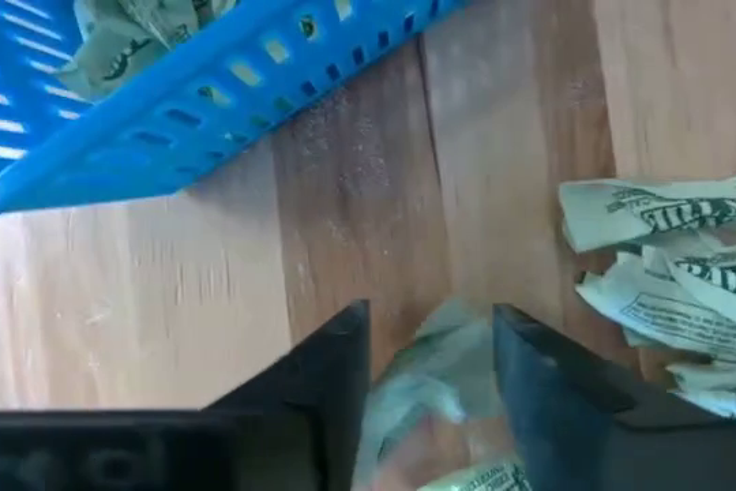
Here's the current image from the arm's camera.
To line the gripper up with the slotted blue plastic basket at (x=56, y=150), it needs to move 6.0 centimeters left.
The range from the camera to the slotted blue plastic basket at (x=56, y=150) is 6.4 centimeters.
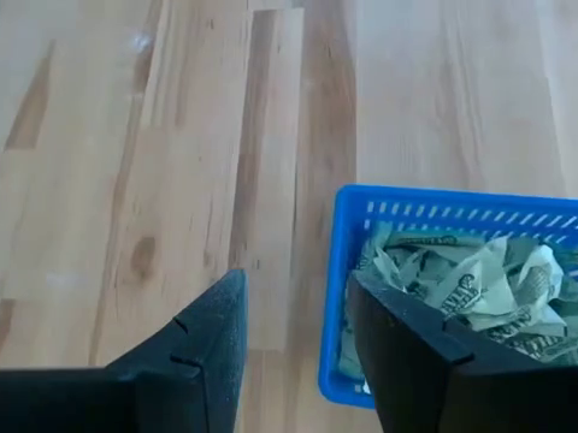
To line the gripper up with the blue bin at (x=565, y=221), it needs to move 15.2 centimeters right.
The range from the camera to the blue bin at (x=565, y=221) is 21.2 centimeters.
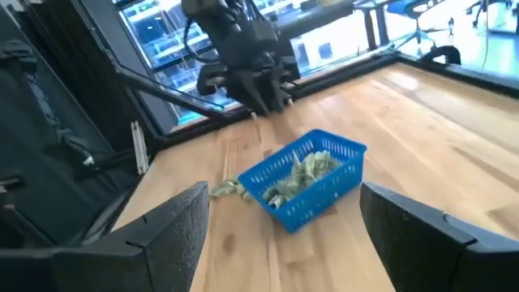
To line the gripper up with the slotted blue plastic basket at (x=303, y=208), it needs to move 3.7 centimeters right.
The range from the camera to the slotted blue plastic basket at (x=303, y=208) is 32.8 centimeters.
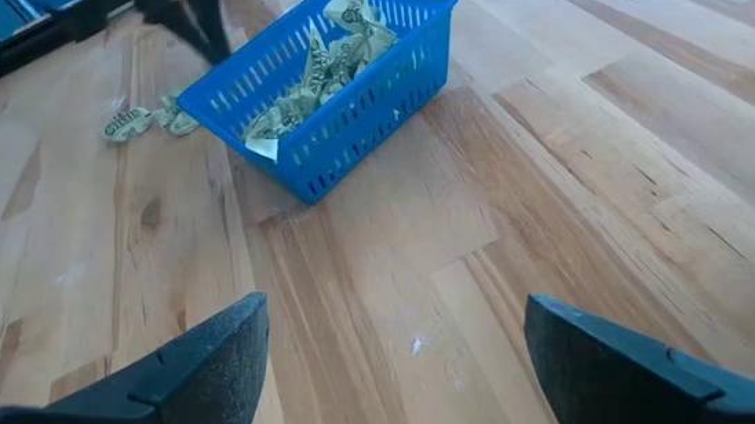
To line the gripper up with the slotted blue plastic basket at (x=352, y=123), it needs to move 1.8 centimeters left.
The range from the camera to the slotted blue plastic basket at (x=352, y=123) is 26.1 centimeters.
